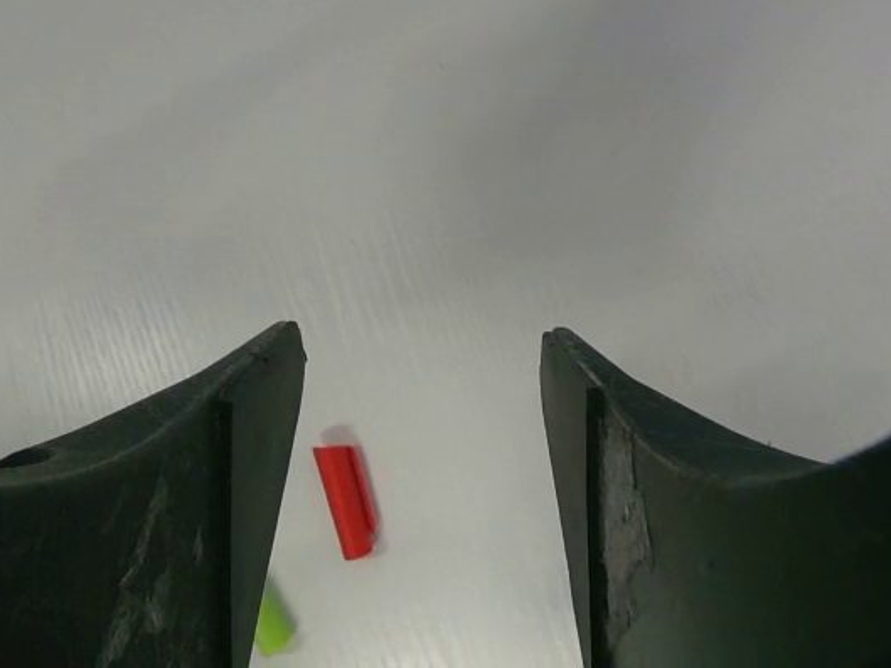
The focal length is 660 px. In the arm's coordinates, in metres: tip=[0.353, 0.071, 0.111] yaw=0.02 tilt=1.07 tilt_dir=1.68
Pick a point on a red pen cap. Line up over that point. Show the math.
Red pen cap: at (346, 500)
Going straight down, the gripper lands at: (483, 352)
Error right in the image ≈ -0.049 m
Error up in the image ≈ -0.053 m
Image right, in the arm's axes = (cos(yaw), sin(yaw)) = (cos(0.02), sin(0.02)) = (1.000, 0.020)
Image up, in the arm's axes = (-sin(yaw), cos(yaw)) = (-0.020, 1.000)
Move = error right * image right + error up * image up = -0.049 * (1.000, 0.020) + (-0.053) * (-0.020, 1.000) = (-0.048, -0.054) m
Goal = tip + move = (0.353, 0.071) + (-0.048, -0.054) = (0.305, 0.017) m
Distance to move = sqrt((-0.048)^2 + (-0.054)^2) = 0.072 m
Lined up already (within 0.02 m)? 0.072 >= 0.02, so no
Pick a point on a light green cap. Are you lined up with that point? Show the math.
Light green cap: at (275, 626)
Going straight down, the gripper lands at: (483, 352)
Error right in the image ≈ -0.076 m
Error up in the image ≈ -0.099 m
Image right, in the arm's axes = (cos(yaw), sin(yaw)) = (cos(0.02), sin(0.02)) = (1.000, 0.020)
Image up, in the arm's axes = (-sin(yaw), cos(yaw)) = (-0.020, 1.000)
Move = error right * image right + error up * image up = -0.076 * (1.000, 0.020) + (-0.099) * (-0.020, 1.000) = (-0.074, -0.101) m
Goal = tip + move = (0.353, 0.071) + (-0.074, -0.101) = (0.279, -0.030) m
Distance to move = sqrt((-0.074)^2 + (-0.101)^2) = 0.125 m
Lined up (within 0.02 m)? 0.125 >= 0.02, so no
